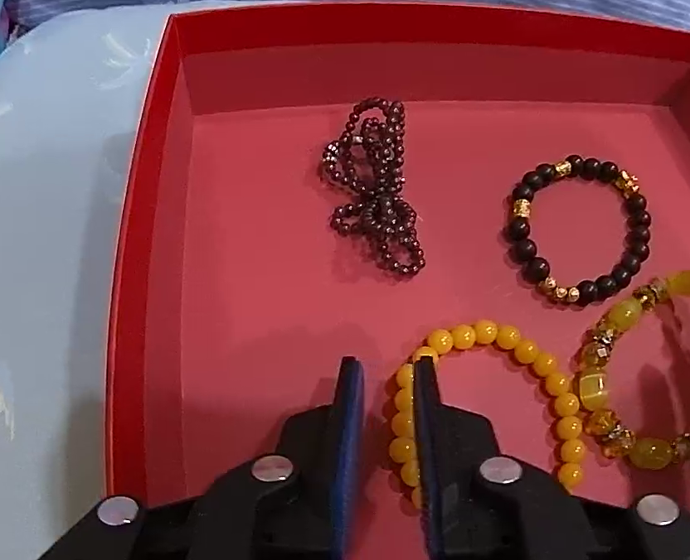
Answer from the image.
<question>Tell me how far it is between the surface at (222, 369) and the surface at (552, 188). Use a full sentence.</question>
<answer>Measured in 3D, the distance from the surface at (222, 369) to the surface at (552, 188) is 13.4 centimetres.</answer>
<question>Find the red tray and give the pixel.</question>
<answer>(137, 214)</answer>
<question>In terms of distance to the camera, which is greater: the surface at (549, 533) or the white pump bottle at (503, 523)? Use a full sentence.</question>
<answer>I can't spot any white pump bottle.</answer>
